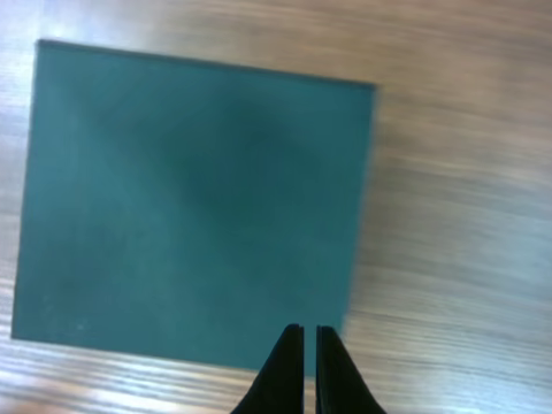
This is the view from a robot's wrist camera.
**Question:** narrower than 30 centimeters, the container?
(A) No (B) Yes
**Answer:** B

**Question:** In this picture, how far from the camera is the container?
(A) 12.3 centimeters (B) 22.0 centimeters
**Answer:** B

